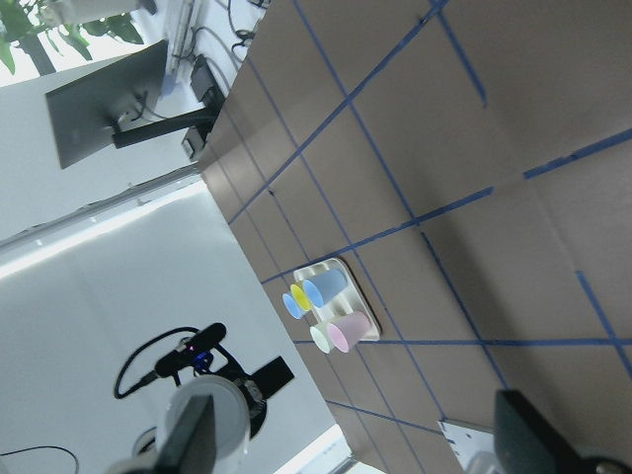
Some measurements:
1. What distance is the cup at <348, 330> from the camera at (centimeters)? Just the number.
105.2
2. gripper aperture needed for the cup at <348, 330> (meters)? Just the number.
0.065
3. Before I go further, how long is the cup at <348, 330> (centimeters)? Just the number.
9.7
